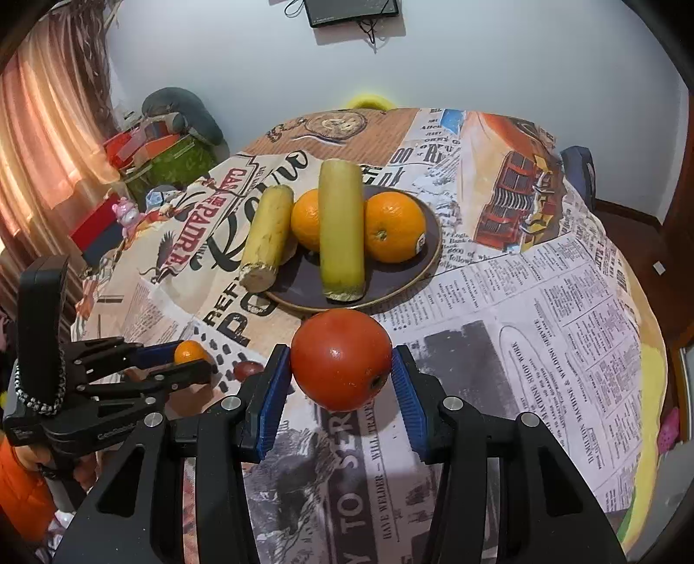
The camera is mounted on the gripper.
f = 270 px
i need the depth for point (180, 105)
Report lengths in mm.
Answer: about 1039 mm
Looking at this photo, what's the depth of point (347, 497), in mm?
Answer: about 125 mm
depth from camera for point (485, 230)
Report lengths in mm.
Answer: about 252 mm
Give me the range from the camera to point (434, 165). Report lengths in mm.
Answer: about 351 mm
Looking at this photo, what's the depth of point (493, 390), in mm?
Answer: about 156 mm
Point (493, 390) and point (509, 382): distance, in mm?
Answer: about 14 mm
